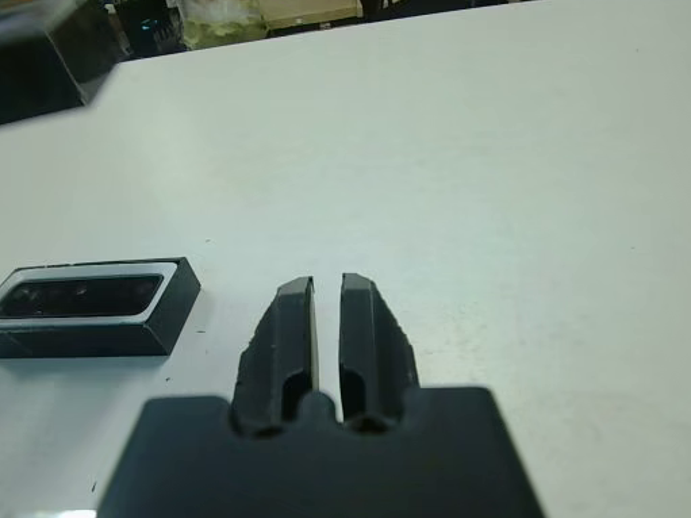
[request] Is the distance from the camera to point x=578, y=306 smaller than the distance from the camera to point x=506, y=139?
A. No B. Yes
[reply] B.
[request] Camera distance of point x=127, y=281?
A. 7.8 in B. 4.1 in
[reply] A.
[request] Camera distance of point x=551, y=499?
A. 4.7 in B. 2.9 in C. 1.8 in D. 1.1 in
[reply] A.
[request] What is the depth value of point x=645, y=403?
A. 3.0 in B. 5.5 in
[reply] B.
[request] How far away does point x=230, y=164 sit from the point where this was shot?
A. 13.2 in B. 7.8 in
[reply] A.
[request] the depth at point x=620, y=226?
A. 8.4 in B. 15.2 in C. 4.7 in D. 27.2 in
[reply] A.
